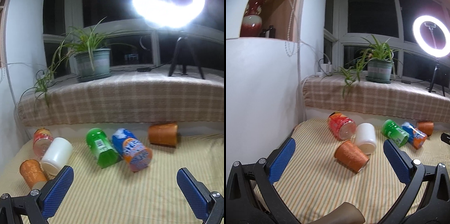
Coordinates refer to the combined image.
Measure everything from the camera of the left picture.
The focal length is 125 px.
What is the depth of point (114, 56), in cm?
100.5
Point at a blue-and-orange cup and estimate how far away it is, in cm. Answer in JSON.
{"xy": [133, 149], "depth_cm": 28.4}
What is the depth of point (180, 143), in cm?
37.0
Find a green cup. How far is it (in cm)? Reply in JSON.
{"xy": [103, 149], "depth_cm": 30.1}
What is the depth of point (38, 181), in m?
0.226
